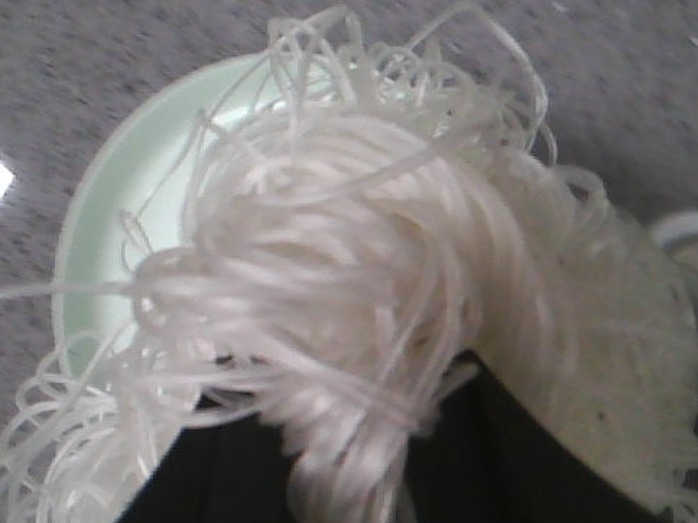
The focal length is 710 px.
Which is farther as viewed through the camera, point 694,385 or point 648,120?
point 648,120

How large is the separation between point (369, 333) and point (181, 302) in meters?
0.032

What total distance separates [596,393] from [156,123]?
0.227m

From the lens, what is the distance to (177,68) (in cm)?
31.8

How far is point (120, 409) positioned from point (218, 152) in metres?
0.052

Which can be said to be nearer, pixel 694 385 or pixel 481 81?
pixel 694 385

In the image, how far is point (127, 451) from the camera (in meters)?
0.138

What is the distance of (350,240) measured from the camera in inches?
4.63

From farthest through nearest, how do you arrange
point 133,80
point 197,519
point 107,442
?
point 133,80 > point 107,442 > point 197,519

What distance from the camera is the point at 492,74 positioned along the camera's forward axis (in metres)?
0.288

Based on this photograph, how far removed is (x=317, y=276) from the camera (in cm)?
11.3

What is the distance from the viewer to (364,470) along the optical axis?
97 millimetres

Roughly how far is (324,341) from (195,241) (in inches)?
1.29

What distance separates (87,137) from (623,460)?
0.271 meters

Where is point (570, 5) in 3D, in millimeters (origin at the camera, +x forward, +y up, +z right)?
(286, 104, 89)

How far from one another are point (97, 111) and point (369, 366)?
259 millimetres

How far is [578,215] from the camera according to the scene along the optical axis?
5.65 inches

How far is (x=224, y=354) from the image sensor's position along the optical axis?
0.111 metres

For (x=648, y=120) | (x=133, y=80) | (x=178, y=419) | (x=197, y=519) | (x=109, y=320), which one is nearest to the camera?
(x=197, y=519)

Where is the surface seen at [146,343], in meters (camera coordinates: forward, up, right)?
(0.121, -0.014, -0.034)

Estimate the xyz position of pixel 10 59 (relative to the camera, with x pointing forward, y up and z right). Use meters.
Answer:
(0.337, 0.098, -0.164)

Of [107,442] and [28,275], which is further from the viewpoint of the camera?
[28,275]

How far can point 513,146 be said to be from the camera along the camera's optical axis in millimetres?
141
